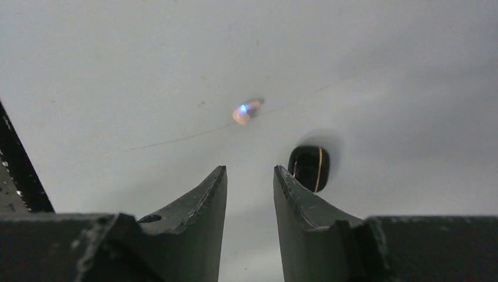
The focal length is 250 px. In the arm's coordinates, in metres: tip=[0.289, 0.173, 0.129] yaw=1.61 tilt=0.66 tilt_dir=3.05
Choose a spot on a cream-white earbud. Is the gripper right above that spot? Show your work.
Cream-white earbud: at (241, 113)
Spot straight below the gripper: (239, 131)
Gap right in the image: about 0.002 m
Gap up in the image: about 0.020 m
Image right, in the arm's axes = (cos(yaw), sin(yaw)) = (cos(1.61), sin(1.61)) = (-0.039, 0.999)
Image up, in the arm's axes = (-sin(yaw), cos(yaw)) = (-0.999, -0.039)
Move = gap right * image right + gap up * image up = 0.002 * (-0.039, 0.999) + 0.020 * (-0.999, -0.039) = (-0.020, 0.001) m
Goal = tip + move = (0.289, 0.173) + (-0.020, 0.001) = (0.269, 0.174) m
Distance to move = sqrt((-0.020)^2 + 0.001^2) = 0.02002 m
Lined up (within 0.02 m)? 0.02002 >= 0.02, so no
